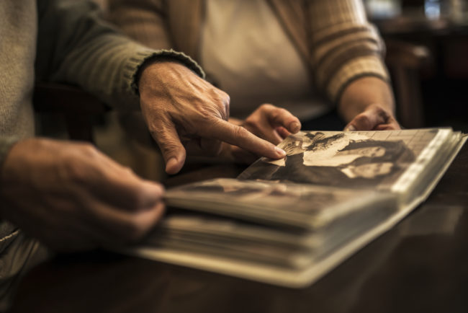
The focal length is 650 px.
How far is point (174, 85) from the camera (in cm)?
82.6
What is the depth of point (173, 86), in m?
0.824
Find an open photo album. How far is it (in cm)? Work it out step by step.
Pixel: (303, 203)
Edges: (127, 252), (464, 140)
Span in the image = √((464 - 127)² + (252 - 140)²) = 355 px
Real span ≈ 32.0 cm
Depth = focal length · real span / span in the image = 650 · 32.0 / 355 = 58.6 cm
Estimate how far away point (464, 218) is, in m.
0.644
